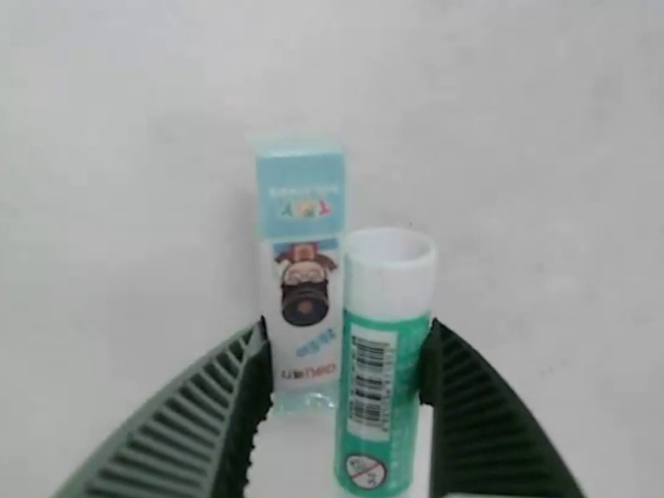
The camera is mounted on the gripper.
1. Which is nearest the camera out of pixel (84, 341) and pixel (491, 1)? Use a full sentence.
When pixel (84, 341) and pixel (491, 1) are compared by distance to the camera, the closer is pixel (491, 1).
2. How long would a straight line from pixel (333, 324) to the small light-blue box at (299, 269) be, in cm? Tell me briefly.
Straight-line distance, pixel (333, 324) to the small light-blue box at (299, 269): 1.5cm.
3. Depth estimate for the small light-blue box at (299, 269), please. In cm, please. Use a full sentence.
The distance between the lens and the small light-blue box at (299, 269) is 11.6cm.
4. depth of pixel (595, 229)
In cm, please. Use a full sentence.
The distance from the camera to pixel (595, 229) comes out to 15.0cm.
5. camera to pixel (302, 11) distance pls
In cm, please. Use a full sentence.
Looking through the camera, pixel (302, 11) is about 12.8cm away.
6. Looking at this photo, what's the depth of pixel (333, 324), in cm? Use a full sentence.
Pixel (333, 324) is at a depth of 12.1cm.
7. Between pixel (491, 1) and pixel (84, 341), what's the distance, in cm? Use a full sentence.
Pixel (491, 1) and pixel (84, 341) sit about 14.3cm from each other.
